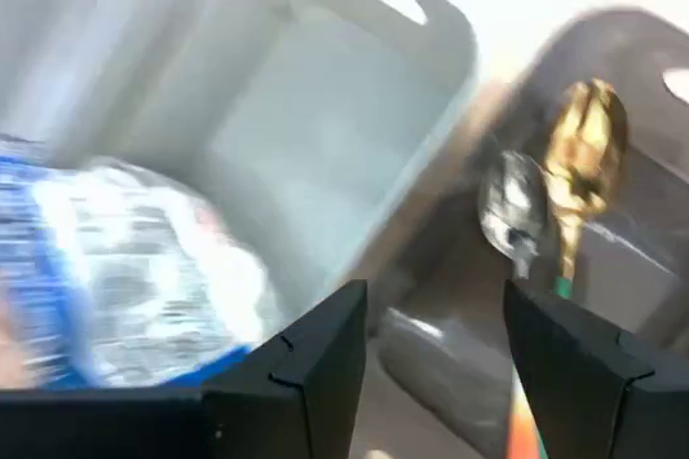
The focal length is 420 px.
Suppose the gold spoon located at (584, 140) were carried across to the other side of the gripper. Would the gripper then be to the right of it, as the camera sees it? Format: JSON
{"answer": "yes"}
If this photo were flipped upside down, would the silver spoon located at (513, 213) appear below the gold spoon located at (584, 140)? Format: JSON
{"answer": "no"}
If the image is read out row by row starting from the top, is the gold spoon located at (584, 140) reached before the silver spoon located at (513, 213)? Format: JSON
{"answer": "yes"}
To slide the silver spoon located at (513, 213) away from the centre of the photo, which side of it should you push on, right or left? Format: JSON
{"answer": "left"}
